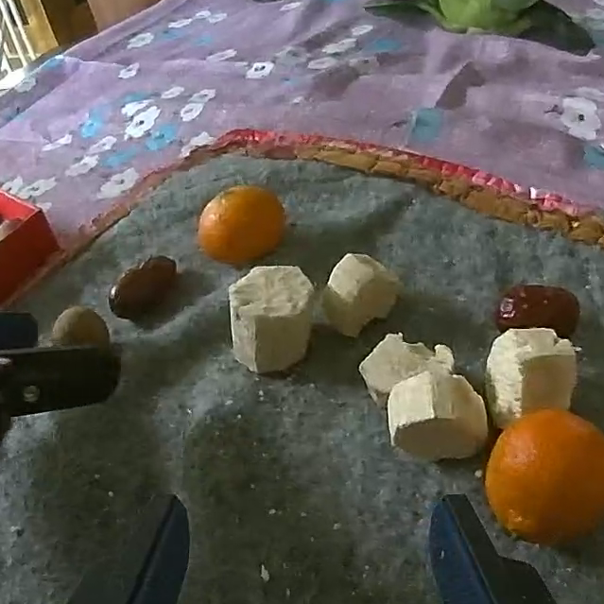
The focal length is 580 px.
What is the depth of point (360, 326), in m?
0.192
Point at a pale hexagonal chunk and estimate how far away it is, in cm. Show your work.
Pixel: (271, 299)
Edge pixels: (270, 267), (276, 370)
Apparent size = √((276 − 270)² + (370 − 267)²) = 103 px
Physical size ≈ 3.3 cm
Depth = focal length × physical size ÷ apparent size = 580 × 3.3 ÷ 103 = 18.6 cm
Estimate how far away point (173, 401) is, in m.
0.191
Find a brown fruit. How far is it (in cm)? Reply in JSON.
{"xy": [528, 302], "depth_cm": 17.3}
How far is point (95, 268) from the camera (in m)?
0.243
